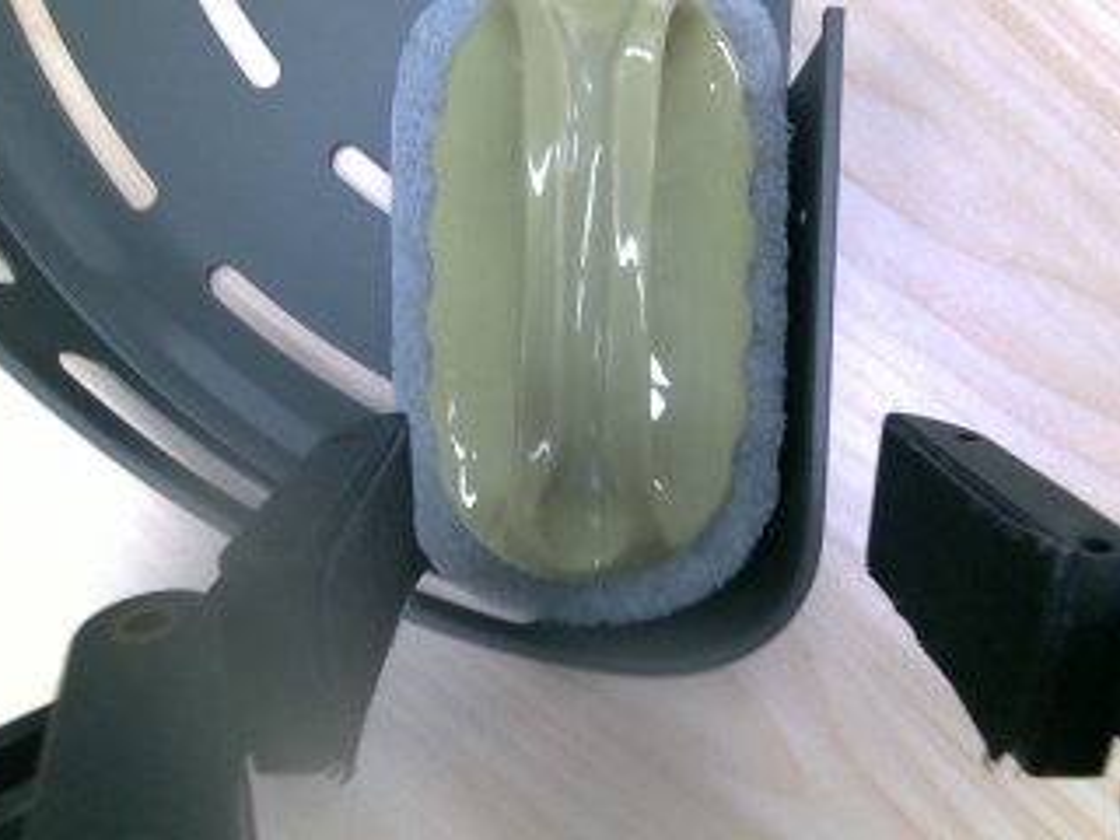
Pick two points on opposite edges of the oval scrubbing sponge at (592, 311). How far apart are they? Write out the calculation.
Real size ≈ 7.7 cm
Edge pixels: (393, 311), (782, 311)
Apparent size = 782 - 393 = 389 px
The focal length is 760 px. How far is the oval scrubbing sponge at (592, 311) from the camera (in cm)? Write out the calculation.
Distance from the camera = focal length × real size / apparent size = 760 × 7.7 / 389 = 15.0 cm
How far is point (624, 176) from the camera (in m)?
0.129
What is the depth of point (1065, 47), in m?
0.170
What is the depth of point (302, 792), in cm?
18.5
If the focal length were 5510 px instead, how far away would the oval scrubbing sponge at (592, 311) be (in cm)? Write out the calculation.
Distance from the camera = focal length × real size / apparent size = 5510 × 7.7 / 389 = 109.1 cm
